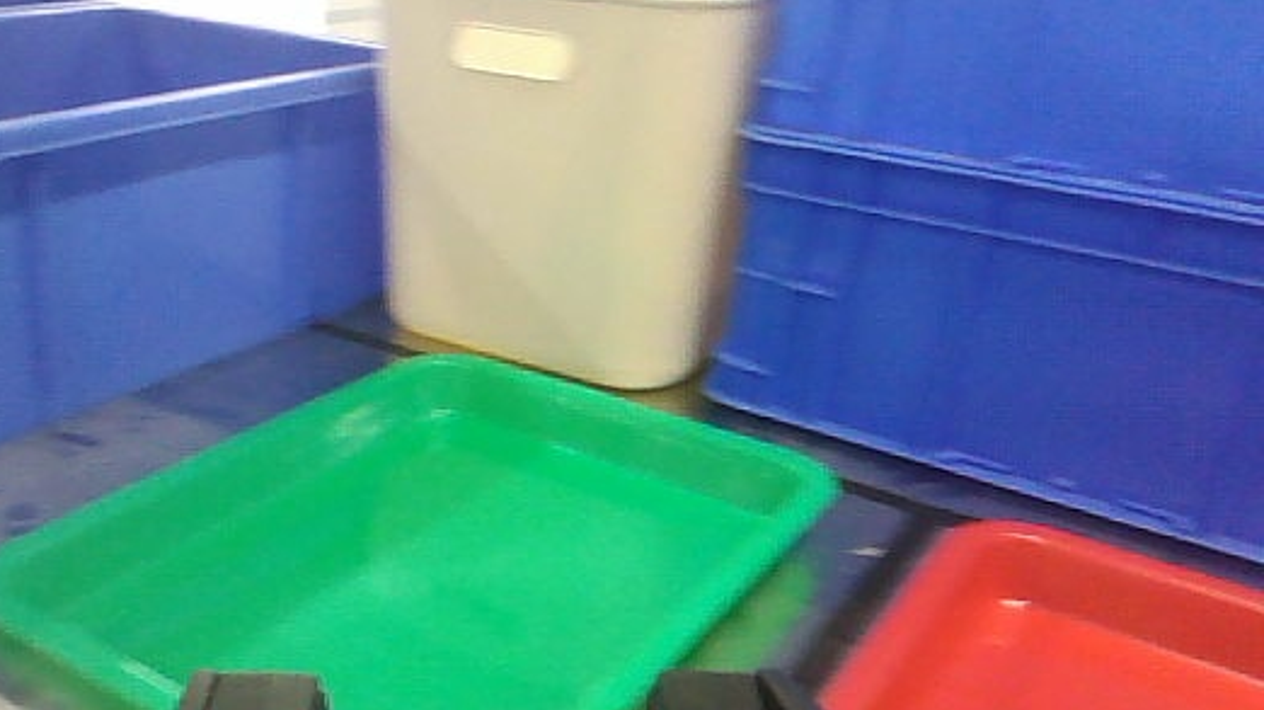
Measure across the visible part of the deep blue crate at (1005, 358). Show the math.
Physical span ≈ 15.7 cm
Edge pixels: (983, 478), (1039, 178)
Span in pixels = √((1039 − 983)² + (478 − 178)²) = 305 px
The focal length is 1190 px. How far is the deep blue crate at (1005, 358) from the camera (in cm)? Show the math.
Distance = focal length × physical span / span in pixels = 1190 × 15.7 / 305 = 61.3 cm
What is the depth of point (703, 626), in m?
0.460
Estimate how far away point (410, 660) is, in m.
0.482
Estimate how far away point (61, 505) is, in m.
0.576
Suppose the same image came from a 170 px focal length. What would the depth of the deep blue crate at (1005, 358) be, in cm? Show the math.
Distance = focal length × physical span / span in pixels = 170 × 15.7 / 305 = 8.8 cm
